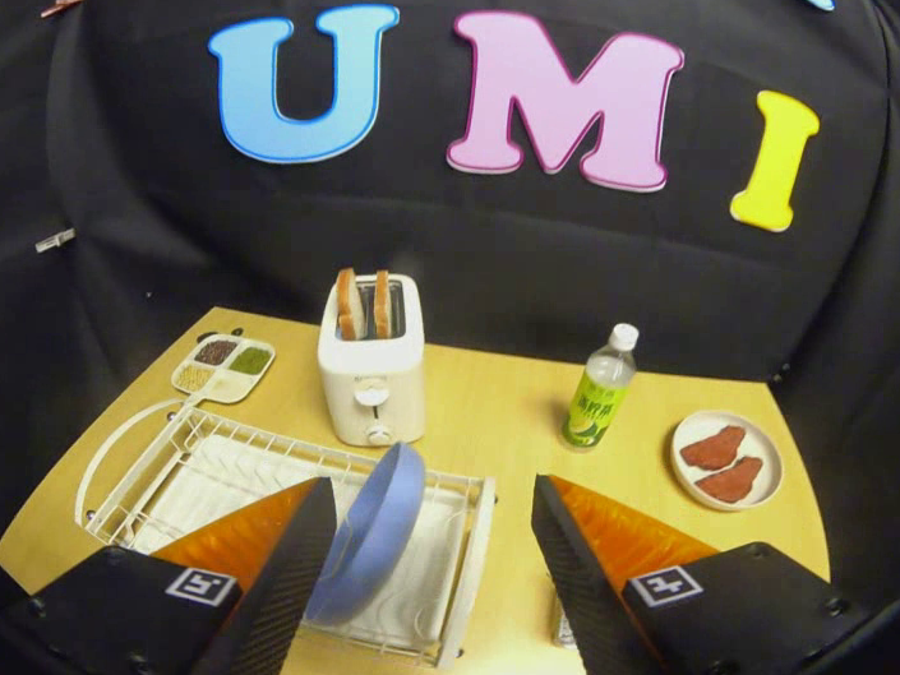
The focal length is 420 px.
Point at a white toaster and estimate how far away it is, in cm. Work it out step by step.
Pixel: (373, 373)
Endpoints: (319, 360), (423, 360)
Apparent size = 423 - 319 = 104 px
Physical size ≈ 11.6 cm
Distance from the camera = focal length × physical size / apparent size = 420 × 11.6 / 104 = 46.8 cm
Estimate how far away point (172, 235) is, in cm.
76.8
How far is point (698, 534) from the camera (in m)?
0.40
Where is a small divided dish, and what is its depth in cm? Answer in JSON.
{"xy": [224, 366], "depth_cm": 64.0}
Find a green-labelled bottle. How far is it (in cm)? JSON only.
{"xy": [600, 392], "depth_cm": 47.5}
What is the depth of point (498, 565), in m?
0.38
